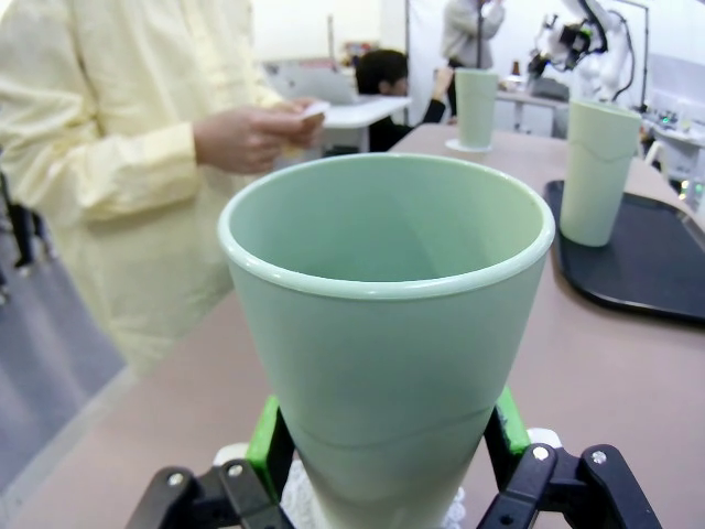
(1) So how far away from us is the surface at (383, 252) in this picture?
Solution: 133mm
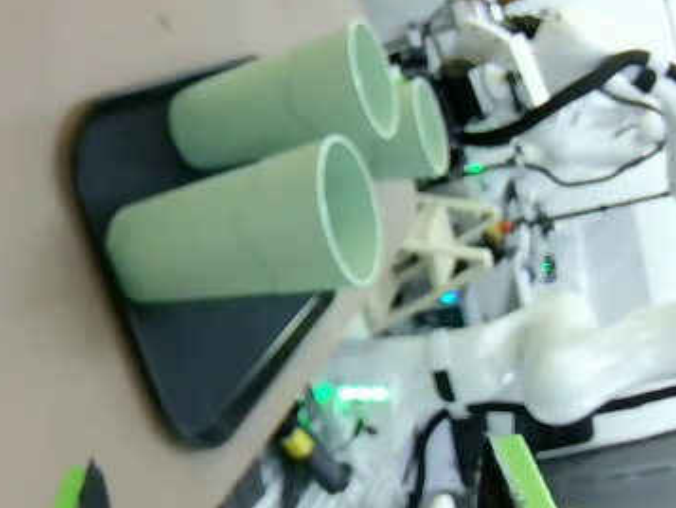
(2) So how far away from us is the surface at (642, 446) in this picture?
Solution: 3974mm
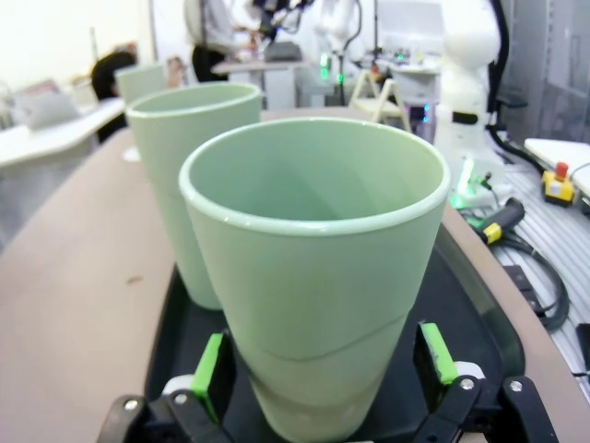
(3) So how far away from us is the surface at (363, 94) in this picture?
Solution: 1917mm
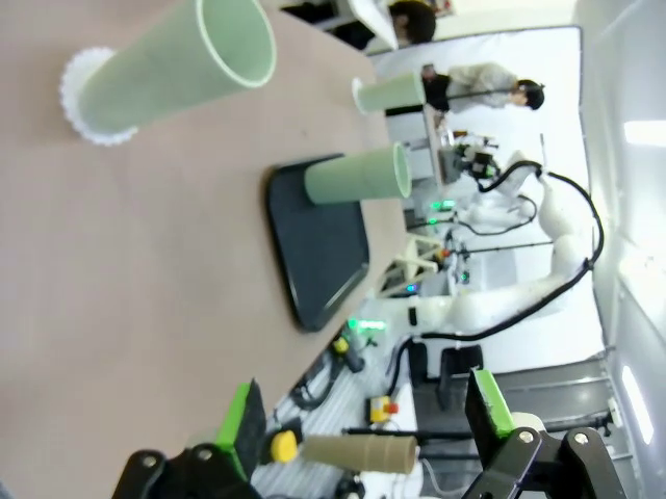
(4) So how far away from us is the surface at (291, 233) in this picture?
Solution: 568mm
